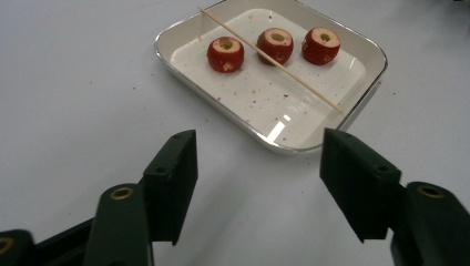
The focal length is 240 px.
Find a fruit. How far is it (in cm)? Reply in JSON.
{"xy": [322, 43], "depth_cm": 19.5}
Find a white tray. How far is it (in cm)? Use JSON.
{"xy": [256, 95], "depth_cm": 18.3}
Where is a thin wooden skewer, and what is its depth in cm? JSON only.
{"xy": [207, 13], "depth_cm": 21.1}
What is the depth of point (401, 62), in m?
0.229
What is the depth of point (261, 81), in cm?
19.1
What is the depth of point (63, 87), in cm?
17.3
